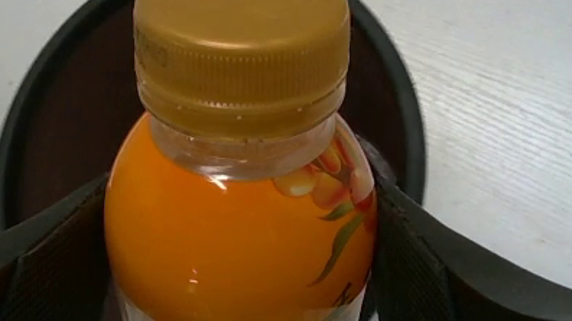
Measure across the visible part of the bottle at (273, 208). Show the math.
Actual size: about 5.7 cm
Opposite edges: (106, 208), (374, 208)
Apparent size = 374 - 106 = 268 px
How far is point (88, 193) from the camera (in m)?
0.128
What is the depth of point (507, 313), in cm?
6.3
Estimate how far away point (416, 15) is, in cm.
47.9
